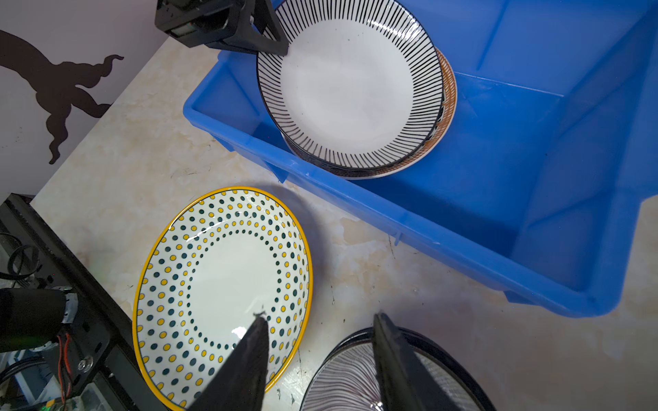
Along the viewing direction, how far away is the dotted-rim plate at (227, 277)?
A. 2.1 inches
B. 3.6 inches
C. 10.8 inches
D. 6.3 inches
C
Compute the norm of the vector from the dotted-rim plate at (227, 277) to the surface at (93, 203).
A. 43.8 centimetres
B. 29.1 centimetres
B
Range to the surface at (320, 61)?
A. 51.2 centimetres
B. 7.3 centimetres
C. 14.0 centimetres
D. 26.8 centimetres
D
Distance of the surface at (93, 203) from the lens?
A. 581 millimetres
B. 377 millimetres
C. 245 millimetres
B
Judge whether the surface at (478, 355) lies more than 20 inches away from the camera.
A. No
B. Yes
A
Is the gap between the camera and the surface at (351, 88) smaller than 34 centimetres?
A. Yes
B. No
A
